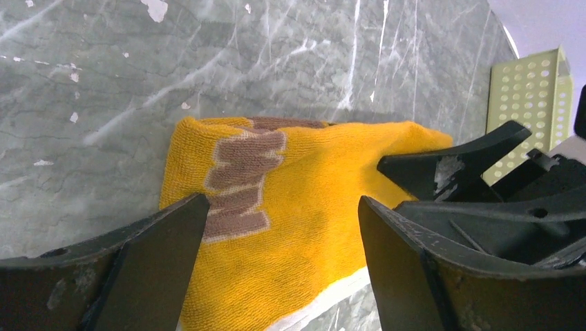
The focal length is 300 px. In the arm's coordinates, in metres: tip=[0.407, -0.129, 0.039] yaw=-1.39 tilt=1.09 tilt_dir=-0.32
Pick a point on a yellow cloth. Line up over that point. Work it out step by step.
Yellow cloth: at (283, 172)
Going straight down, the gripper lands at: (254, 198)
Gap right in the image ≈ 0.018 m
Gap up in the image ≈ 0.015 m
Image right, in the arm's axes = (cos(yaw), sin(yaw)) = (cos(-1.39), sin(-1.39)) = (0.180, -0.984)
Image up, in the arm's axes = (-sin(yaw), cos(yaw)) = (0.984, 0.180)
Move = gap right × image right + gap up × image up = 0.018 × (0.180, -0.984) + 0.015 × (0.984, 0.180) = (0.018, -0.015) m
Goal = tip + move = (0.407, -0.129) + (0.018, -0.015) = (0.425, -0.144) m
Length of the move = √(0.018² + (-0.015)²) = 0.023 m
Lined up before the move (within 0.02 m)? 0.023 ≥ 0.02, so no
